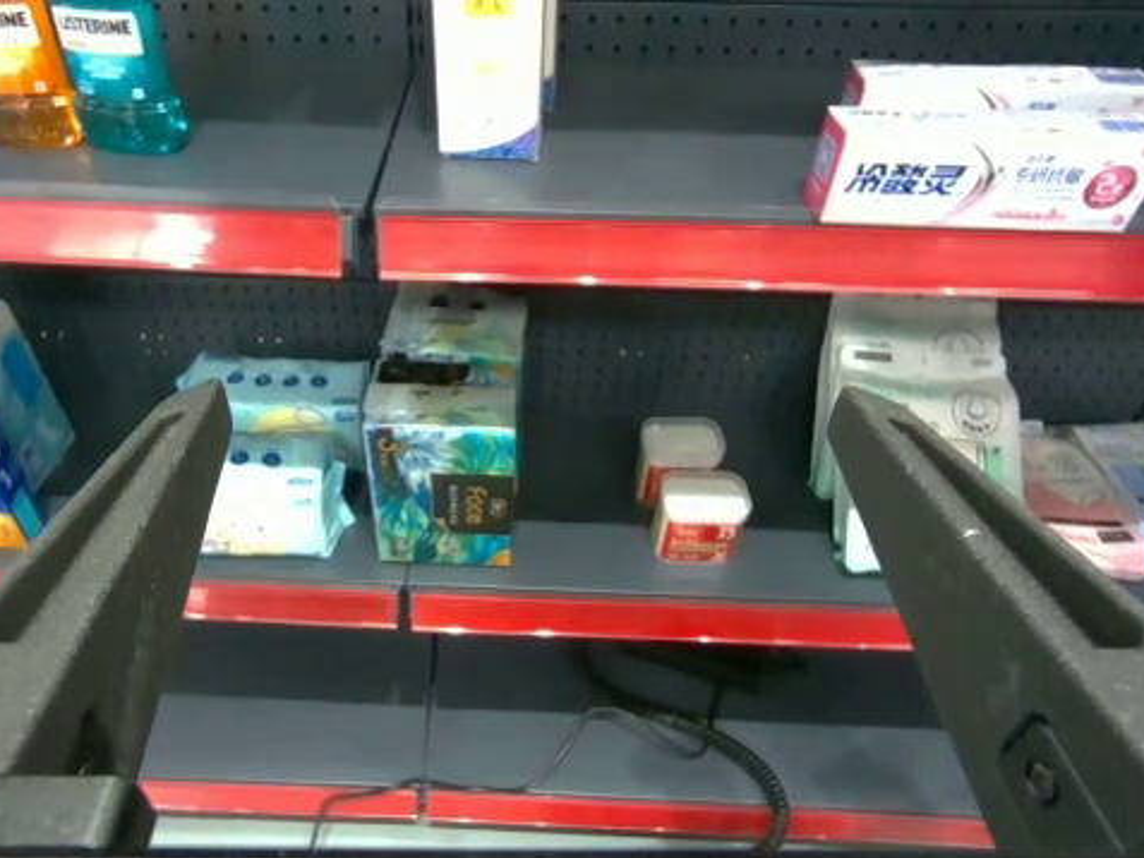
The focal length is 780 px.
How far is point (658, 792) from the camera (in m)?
0.988
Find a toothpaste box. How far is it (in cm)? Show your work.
Position in the image: (922, 168)
Opposite edges: (990, 225), (993, 113)
Apparent span = √((993 - 990)² + (225 - 113)²) = 112 px
Real span ≈ 6.6 cm
Depth = focal length × real span / apparent span = 780 × 6.6 / 112 = 46.0 cm
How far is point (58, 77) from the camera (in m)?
0.526
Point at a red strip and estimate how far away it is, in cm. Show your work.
Position in the image: (1126, 267)
Opposite edges: (810, 292), (812, 227)
Apparent span = √((812 - 810)² + (292 - 227)²) = 65 px
Real span ≈ 4.0 cm
Depth = focal length × real span / apparent span = 780 × 4.0 / 65 = 48.0 cm
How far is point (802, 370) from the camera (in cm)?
91.4
